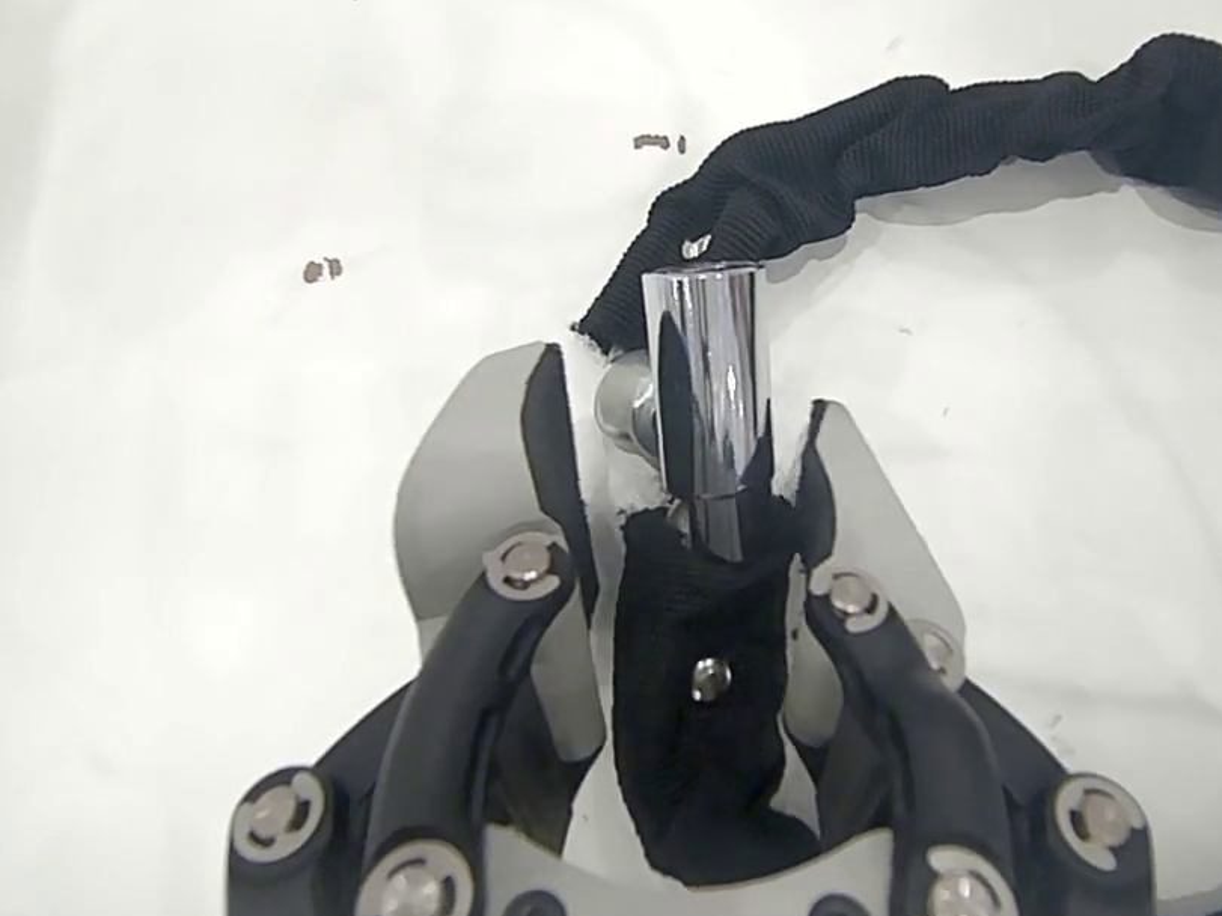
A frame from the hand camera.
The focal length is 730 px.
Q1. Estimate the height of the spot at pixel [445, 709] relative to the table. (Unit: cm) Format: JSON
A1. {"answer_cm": 6.6}

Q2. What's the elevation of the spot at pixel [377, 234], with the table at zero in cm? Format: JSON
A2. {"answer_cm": 0.0}

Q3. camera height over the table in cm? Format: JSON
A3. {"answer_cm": 13.9}

